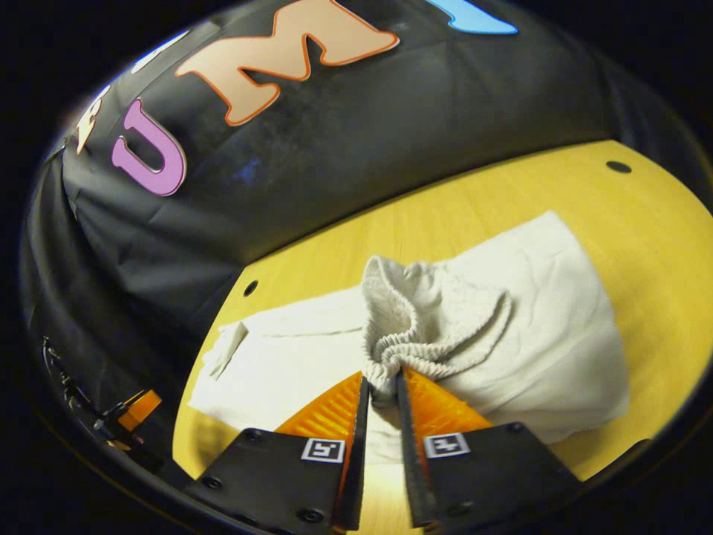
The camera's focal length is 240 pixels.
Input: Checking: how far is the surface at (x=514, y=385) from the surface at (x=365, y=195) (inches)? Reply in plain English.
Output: distance from the surface at (x=514, y=385) to the surface at (x=365, y=195) is roughly 19.1 inches
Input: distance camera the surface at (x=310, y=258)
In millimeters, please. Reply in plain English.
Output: The surface at (x=310, y=258) appears at a camera distance of 509 millimeters.
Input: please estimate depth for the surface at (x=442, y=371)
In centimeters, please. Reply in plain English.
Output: From where the picture was taken, the surface at (x=442, y=371) is about 14.8 centimeters away.
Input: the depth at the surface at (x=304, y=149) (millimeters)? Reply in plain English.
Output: Along the camera's viewing axis, the surface at (x=304, y=149) is 417 millimeters out.
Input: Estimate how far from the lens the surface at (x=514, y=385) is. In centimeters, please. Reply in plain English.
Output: Measured from the camera, the surface at (x=514, y=385) is 12.2 centimeters away.
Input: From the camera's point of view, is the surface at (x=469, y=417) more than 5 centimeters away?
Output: yes
